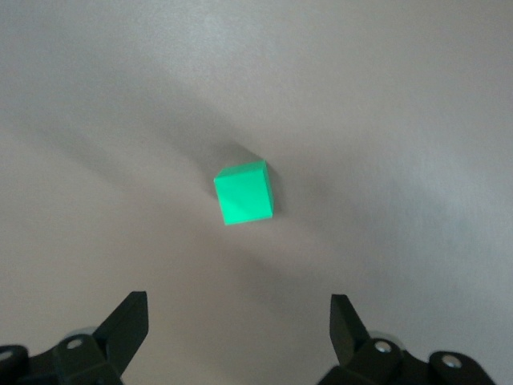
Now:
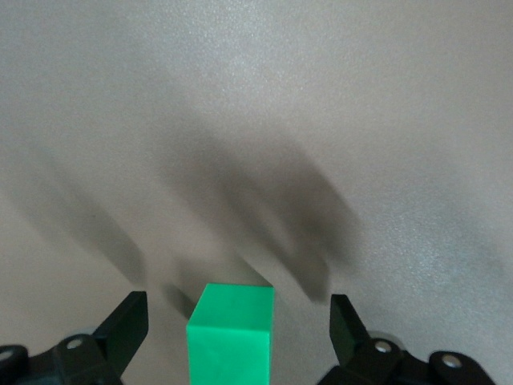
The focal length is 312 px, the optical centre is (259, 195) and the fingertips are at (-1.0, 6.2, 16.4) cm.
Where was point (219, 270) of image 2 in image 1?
[227, 160]
